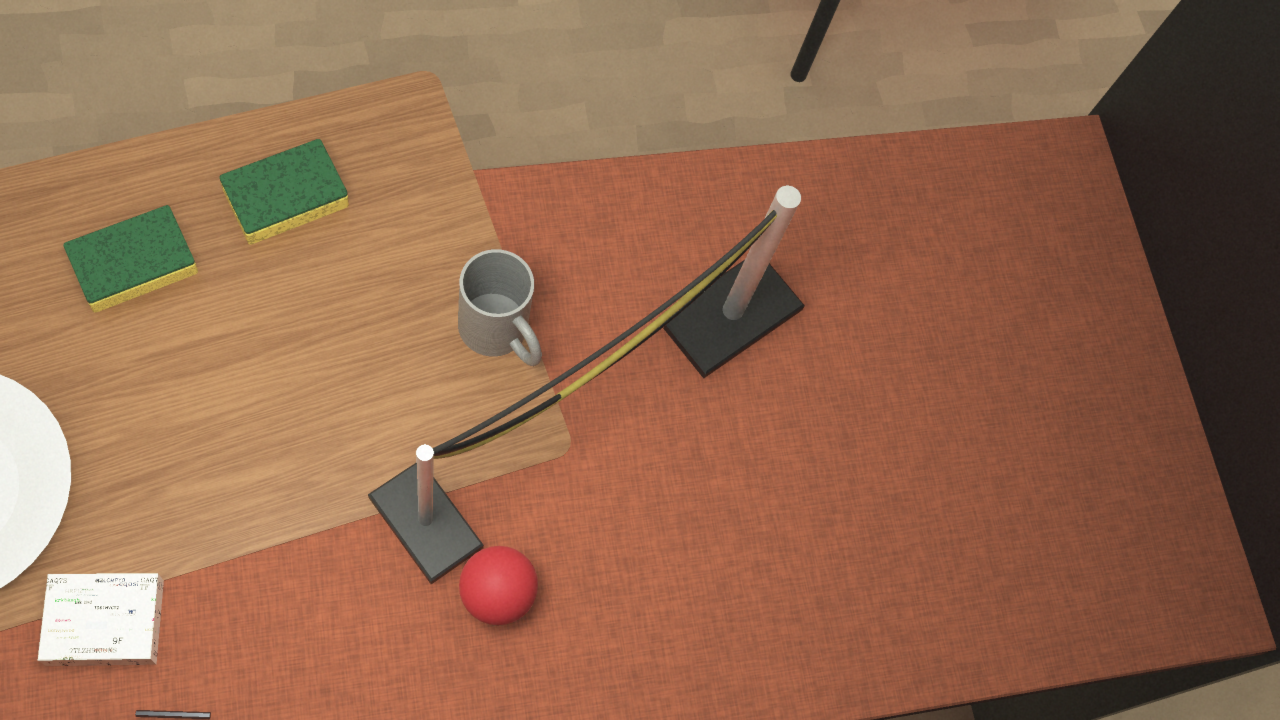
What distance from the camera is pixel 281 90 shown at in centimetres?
224.5

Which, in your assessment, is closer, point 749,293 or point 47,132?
point 749,293

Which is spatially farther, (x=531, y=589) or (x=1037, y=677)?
(x=1037, y=677)

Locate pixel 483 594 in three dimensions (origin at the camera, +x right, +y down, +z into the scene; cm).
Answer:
(-12.9, 19.4, 116.4)

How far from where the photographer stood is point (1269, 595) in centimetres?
130.8

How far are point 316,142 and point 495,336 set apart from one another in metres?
0.265

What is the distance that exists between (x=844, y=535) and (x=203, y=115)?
1.379m

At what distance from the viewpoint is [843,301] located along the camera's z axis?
137.9 cm

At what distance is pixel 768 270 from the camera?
53.61 inches

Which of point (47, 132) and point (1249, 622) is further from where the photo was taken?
point (47, 132)

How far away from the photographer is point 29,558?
3.812 ft

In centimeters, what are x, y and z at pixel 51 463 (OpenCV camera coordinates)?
(-50.0, 8.8, 119.8)

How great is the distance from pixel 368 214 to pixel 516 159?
93.4 cm

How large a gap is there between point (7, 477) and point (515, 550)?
438 millimetres

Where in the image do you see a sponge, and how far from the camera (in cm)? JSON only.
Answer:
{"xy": [130, 258], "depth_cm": 126.4}

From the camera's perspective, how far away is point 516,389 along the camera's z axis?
4.255 ft

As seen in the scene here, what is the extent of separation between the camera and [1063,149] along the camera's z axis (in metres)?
1.481

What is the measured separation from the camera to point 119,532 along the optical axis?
47.25 inches

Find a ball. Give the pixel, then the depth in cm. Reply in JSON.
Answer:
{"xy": [498, 585], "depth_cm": 116.3}
